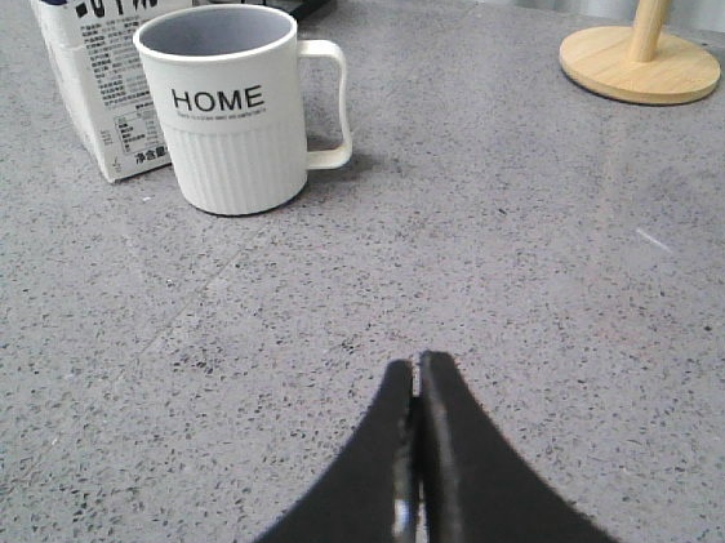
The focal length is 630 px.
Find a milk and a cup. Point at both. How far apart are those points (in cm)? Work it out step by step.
Milk: at (105, 52), depth ≈ 34.1 cm
Cup: at (239, 110), depth ≈ 31.6 cm
Difference in the image plane ≈ 8.6 cm
Depth difference = 34.1 − 31.6 = 2.5 cm
Distance = √(difference in the image plane² + depth difference²) = √(8.6² + 2.5²) = 9.0 cm
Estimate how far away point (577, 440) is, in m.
0.245
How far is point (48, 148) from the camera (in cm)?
42.5
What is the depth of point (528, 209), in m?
0.368
